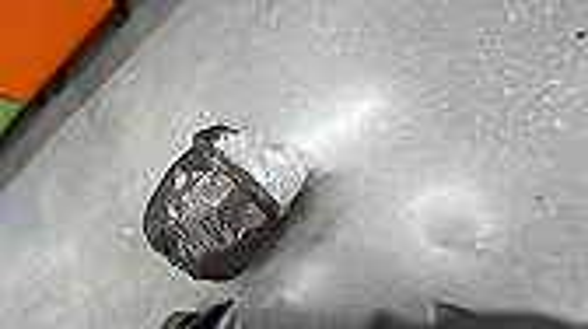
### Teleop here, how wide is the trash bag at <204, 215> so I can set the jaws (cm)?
22.4 cm.

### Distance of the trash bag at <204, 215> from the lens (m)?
0.579 m.

